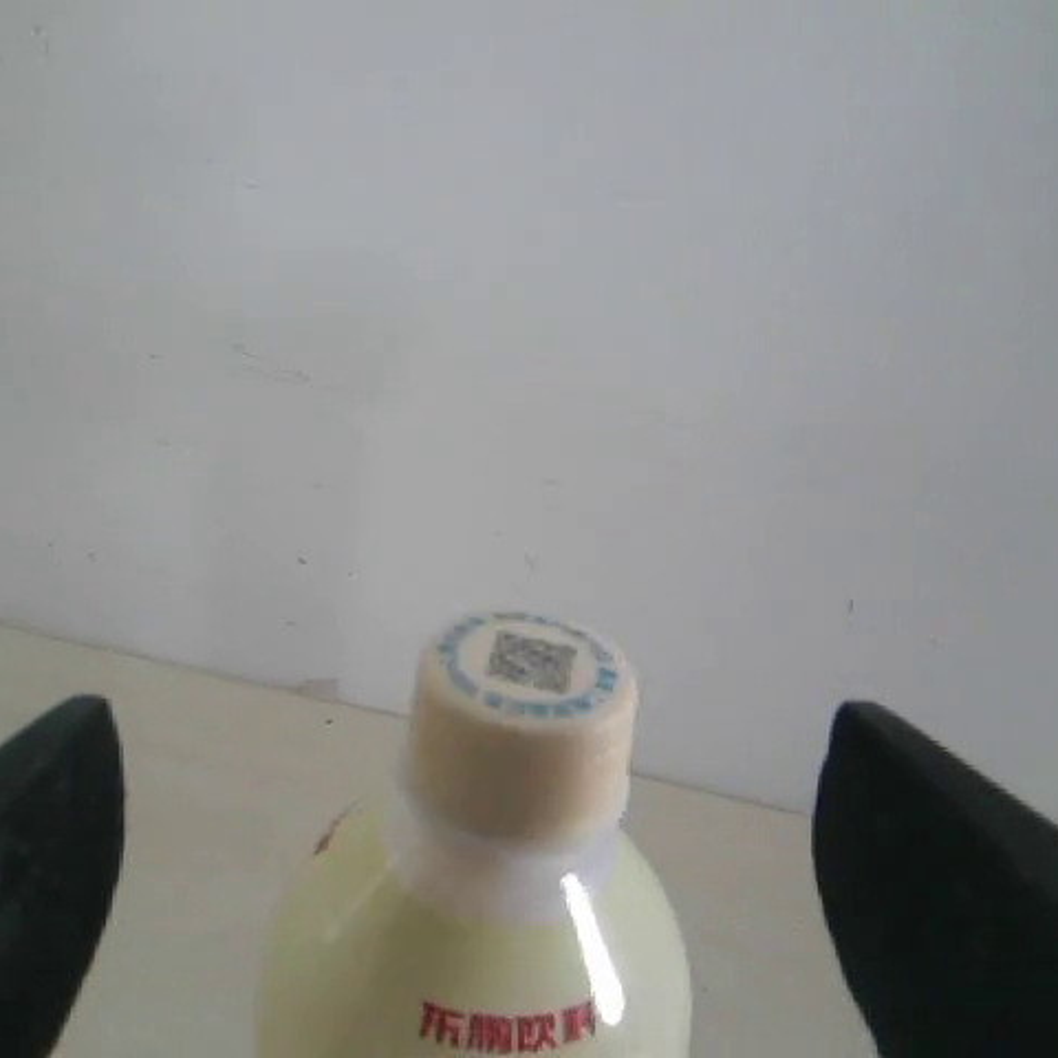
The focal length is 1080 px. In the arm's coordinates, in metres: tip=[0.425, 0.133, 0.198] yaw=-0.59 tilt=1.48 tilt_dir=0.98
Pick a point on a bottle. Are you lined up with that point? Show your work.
Bottle: at (490, 951)
Spot straight below the gripper: (451, 994)
Offset right in the image ~ 0.004 m
Offset up in the image ~ 0.004 m
Image right, in the arm's axes = (cos(yaw), sin(yaw)) = (cos(-0.59), sin(-0.59)) = (0.831, -0.556)
Image up, in the arm's axes = (-sin(yaw), cos(yaw)) = (0.556, 0.831)
Move = offset right * image right + offset up * image up = 0.004 * (0.831, -0.556) + 0.004 * (0.556, 0.831) = (0.006, 0.001) m
New position = tip + move = (0.425, 0.133) + (0.006, 0.001) = (0.431, 0.134) m
Length of the move = sqrt(0.006**2 + 0.001**2) = 0.006 m
Lined up (within 0.02 m)? 0.006 < 0.02, so yes
